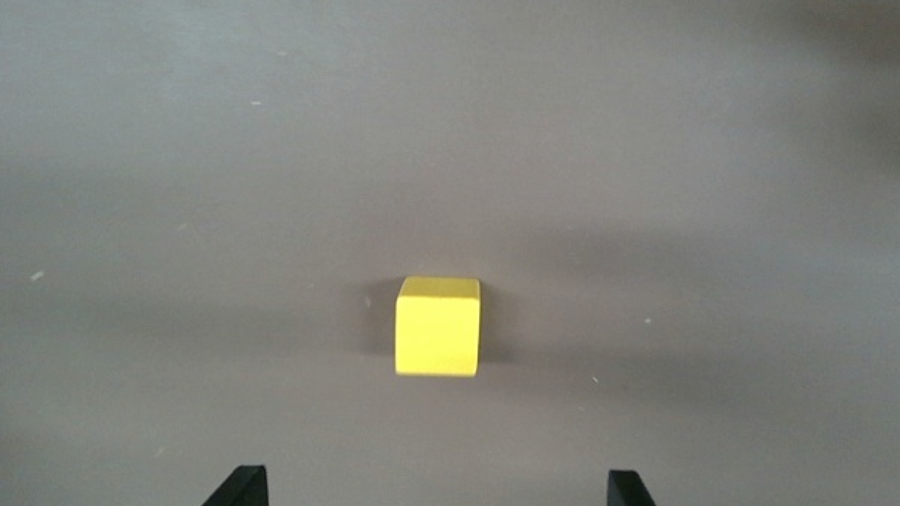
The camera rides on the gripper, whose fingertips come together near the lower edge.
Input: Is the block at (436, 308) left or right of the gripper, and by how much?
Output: Left: 0.5 inches.
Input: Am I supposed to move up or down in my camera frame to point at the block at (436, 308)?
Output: Up.
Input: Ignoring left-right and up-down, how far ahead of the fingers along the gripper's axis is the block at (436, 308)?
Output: Around 7.1 inches.
